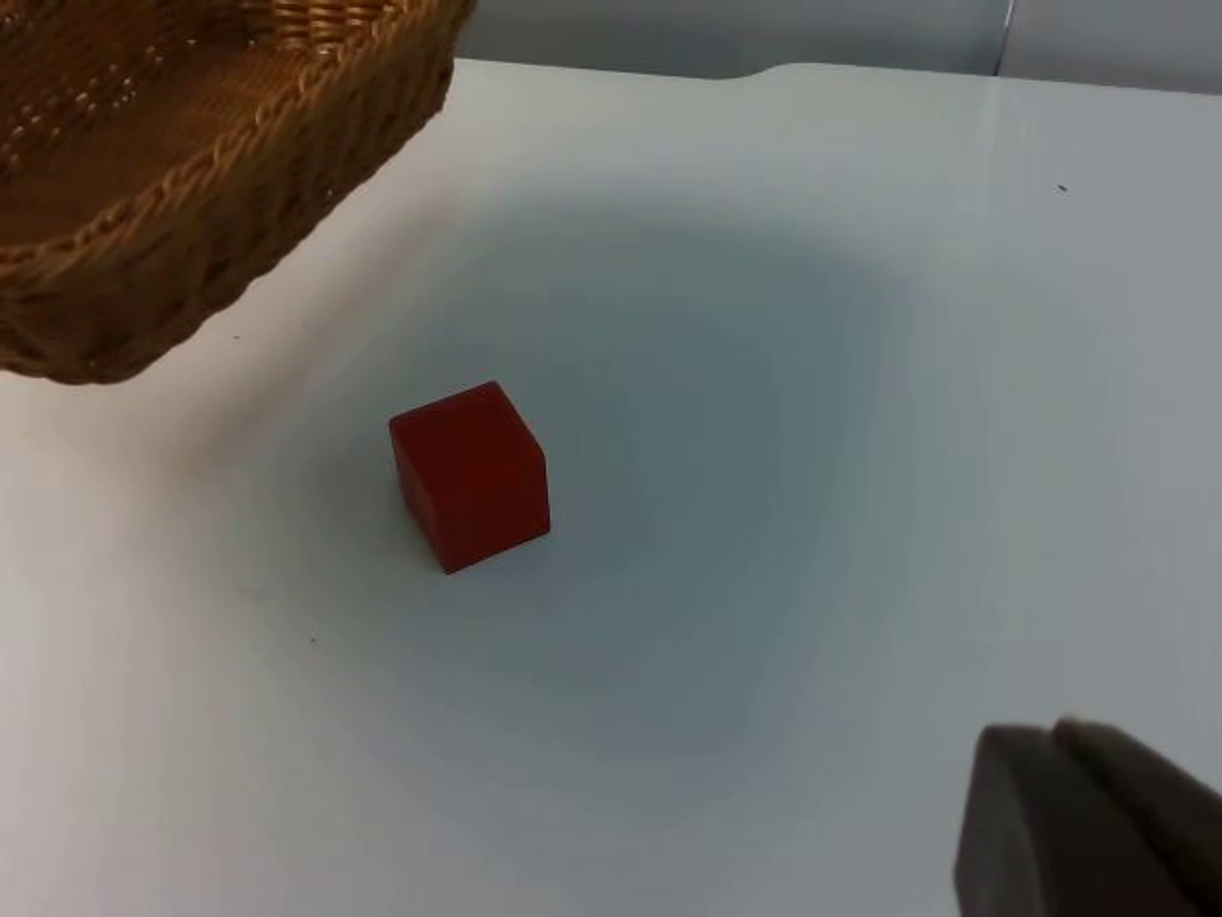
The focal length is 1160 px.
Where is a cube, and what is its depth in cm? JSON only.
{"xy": [472, 476], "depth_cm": 45.5}
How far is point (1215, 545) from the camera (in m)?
0.502
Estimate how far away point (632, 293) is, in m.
0.614
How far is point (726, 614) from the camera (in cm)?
47.7
